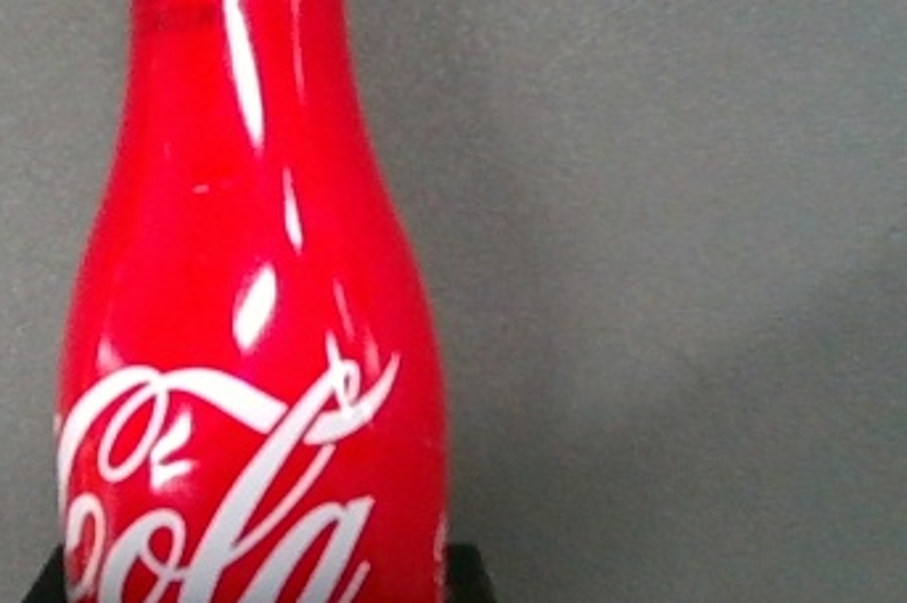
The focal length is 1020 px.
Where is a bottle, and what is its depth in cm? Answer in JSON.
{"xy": [249, 427], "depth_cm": 10.9}
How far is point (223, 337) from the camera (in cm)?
11.0
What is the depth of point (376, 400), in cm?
11.4
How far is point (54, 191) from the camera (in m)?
0.165
